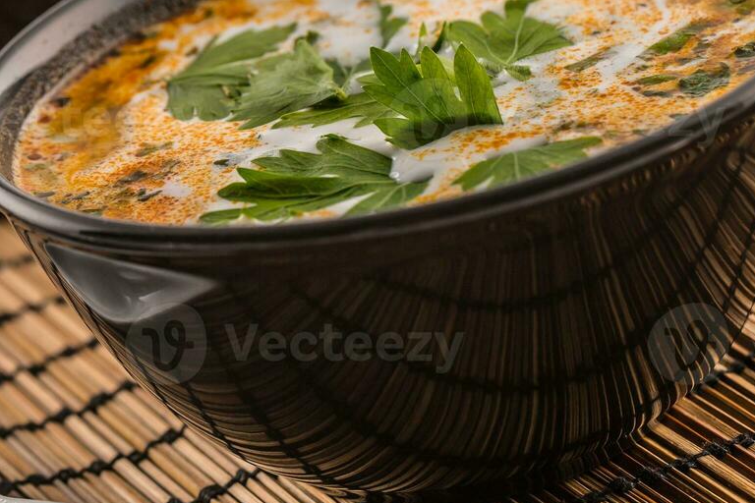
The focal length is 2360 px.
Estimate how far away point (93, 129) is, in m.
0.475
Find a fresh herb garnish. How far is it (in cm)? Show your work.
Position in the image: (317, 183)
Edges: (201, 218), (427, 180)
Size in the image = sqrt((427 - 201)^2 + (218 - 180)^2) = 229 px
True size ≈ 4.0 cm
Distance = focal length * true size / size in the image = 2360 * 4.0 / 229 = 41.2 cm
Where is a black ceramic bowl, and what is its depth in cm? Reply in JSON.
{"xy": [460, 272], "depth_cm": 39.0}
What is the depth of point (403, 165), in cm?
41.7
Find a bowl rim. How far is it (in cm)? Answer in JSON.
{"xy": [414, 213], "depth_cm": 38.1}
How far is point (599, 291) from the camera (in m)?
0.400
